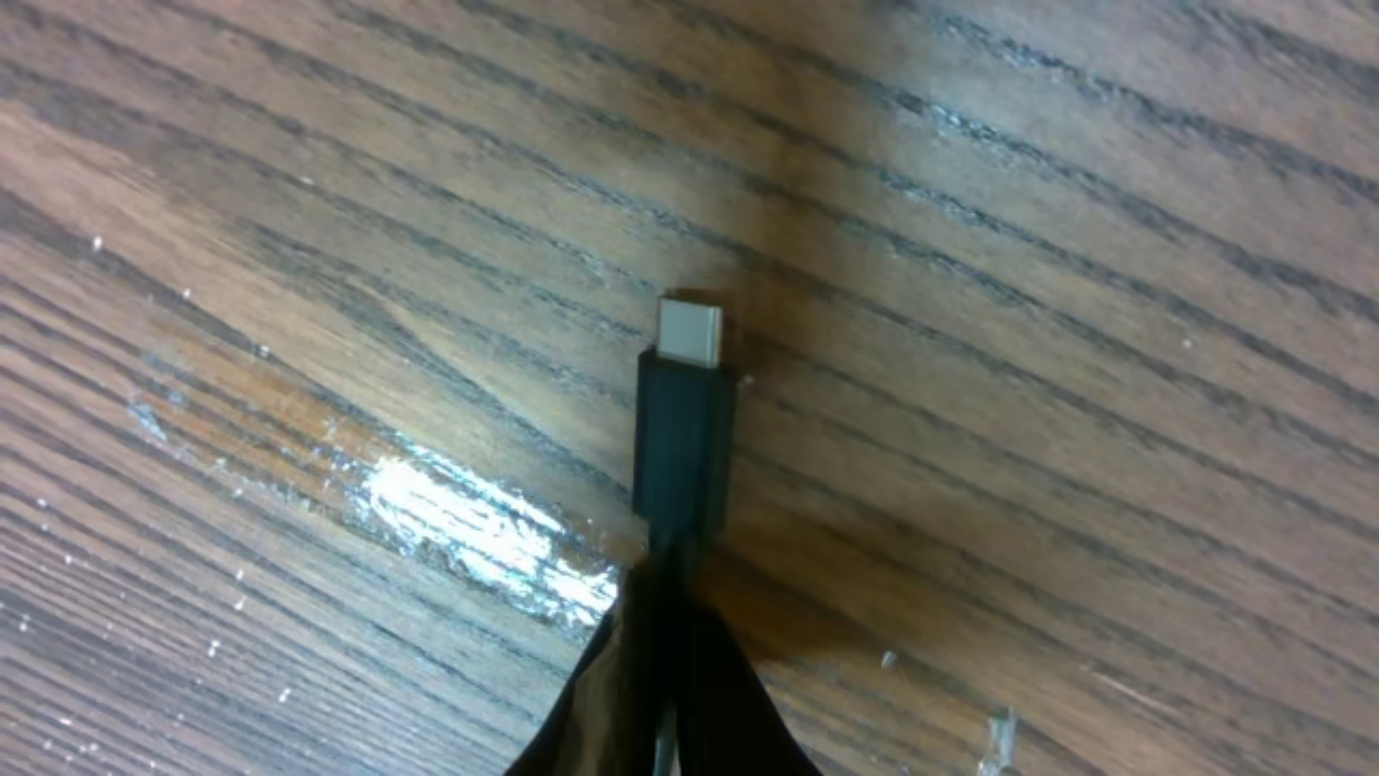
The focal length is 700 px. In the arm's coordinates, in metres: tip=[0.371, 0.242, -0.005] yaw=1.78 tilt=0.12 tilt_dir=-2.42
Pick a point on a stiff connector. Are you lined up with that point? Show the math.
Stiff connector: pixel (688, 367)
Going straight down, the gripper lands at: (683, 624)
Gap right in the image ~ 0.000 m
Gap up in the image ~ 0.039 m
Image right, in the arm's axes = (cos(yaw), sin(yaw)) = (cos(1.78), sin(1.78)) = (-0.208, 0.978)
Image up, in the arm's axes = (-sin(yaw), cos(yaw)) = (-0.978, -0.208)
Move = gap right * image right + gap up * image up = 0.000 * (-0.208, 0.978) + 0.039 * (-0.978, -0.208) = (-0.038, -0.008) m
Target = tip + move = (0.371, 0.242) + (-0.038, -0.008) = (0.333, 0.234) m
Length of the move = sqrt((-0.038)**2 + (-0.008)**2) = 0.039 m
Lined up (within 0.02 m)? 0.039 >= 0.02, so no
